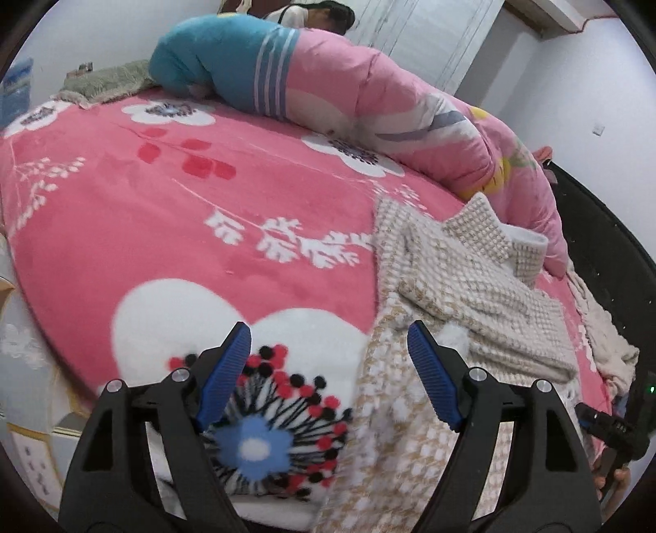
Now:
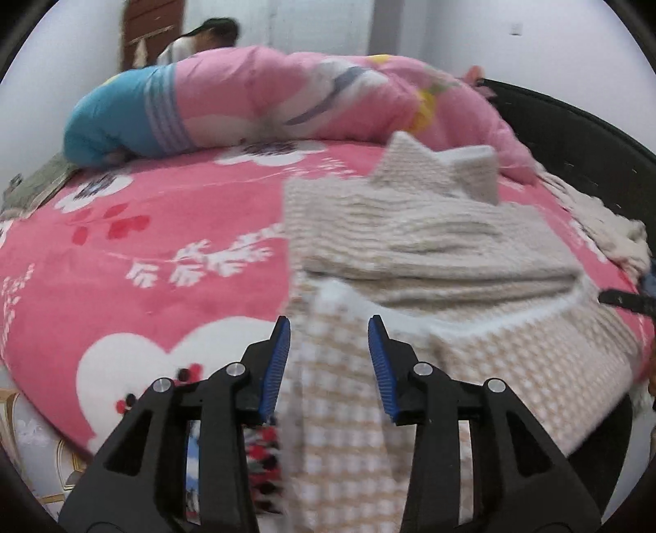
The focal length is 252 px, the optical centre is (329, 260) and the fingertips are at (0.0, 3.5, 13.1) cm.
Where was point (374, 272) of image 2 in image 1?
[448, 315]
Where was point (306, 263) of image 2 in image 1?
[403, 287]
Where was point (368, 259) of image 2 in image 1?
[446, 303]
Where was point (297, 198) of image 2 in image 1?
[393, 220]
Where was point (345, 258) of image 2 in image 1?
[432, 295]
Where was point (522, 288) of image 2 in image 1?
[534, 367]
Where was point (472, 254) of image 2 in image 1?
[508, 326]
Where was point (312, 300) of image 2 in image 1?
[402, 323]
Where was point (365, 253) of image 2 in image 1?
[444, 297]
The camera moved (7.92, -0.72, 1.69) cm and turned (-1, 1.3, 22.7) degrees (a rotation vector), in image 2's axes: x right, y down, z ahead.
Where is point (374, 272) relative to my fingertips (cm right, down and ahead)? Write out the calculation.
Same point in image 1: (448, 315)
Lens distortion: too large to triangulate
Depth by eye ≈ 19.3 cm
Right of the camera = (x - centre x) * depth / focal length = (374 - 329) * 19.3 / 252 = 3.4 cm
Down from the camera = (y - centre y) * depth / focal length = (272 - 260) * 19.3 / 252 = 0.9 cm
Offset = (right, down, depth) - fingertips = (3.4, 0.9, 19.3) - (0.0, 3.5, 13.1) = (3.4, -2.6, 6.2) cm
Between the fingers? no
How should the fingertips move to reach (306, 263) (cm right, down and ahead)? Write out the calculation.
Same point in image 1: (403, 287)
Lens distortion: small
Corrected for the turn = (403, 287) rotated by (1, -1.3, -22.7) degrees = (401, 253)
Parallax in x = 401 - 306 = 95 px
Pixels from centre = 401 - 329 = 72 px
Depth = (focal length * move right - pixels from centre * move ahead) / parallax = (252 * 7.92 - 72 * 1.69) / 95 = (1995.84 - 121.68) / 95 = 1874.16 / 95 = 19.7 cm
Right of the camera = (x - centre x) * depth / focal length = (306 - 329) * 19.7 / 252 = -1.8 cm
Down from the camera = (y - centre y) * depth / focal length = (263 - 260) * 19.7 / 252 = 0.2 cm
Offset = (right, down, depth) - fingertips = (-1.8, 0.2, 19.7) - (0.0, 3.5, 13.1) = (-1.8, -3.3, 6.6) cm
Between the fingers? no
